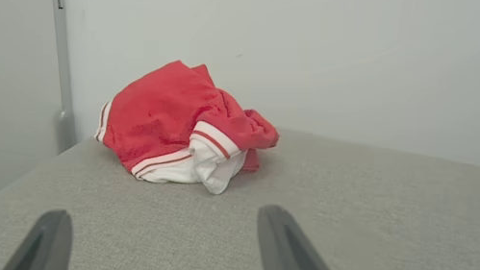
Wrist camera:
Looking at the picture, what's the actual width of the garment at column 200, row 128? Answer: Close to 11 cm.
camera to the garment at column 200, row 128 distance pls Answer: It's about 40 cm away.
